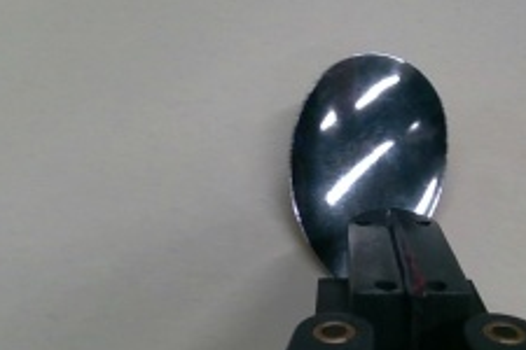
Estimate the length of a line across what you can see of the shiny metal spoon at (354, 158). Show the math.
Actual size ≈ 3.8 cm
Edge pixels: (293, 201), (437, 102)
Apparent size = √((437 − 293)² + (201 − 102)²) = 175 px
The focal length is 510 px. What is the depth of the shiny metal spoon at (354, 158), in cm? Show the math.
Depth = focal length × actual size ÷ apparent size = 510 × 3.8 ÷ 175 = 11.1 cm
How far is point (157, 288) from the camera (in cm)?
11.1
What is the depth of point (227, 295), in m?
0.112
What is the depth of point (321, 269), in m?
0.106
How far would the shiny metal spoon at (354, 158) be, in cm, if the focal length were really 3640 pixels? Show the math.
Depth = focal length × actual size ÷ apparent size = 3640 × 3.8 ÷ 175 = 79.0 cm
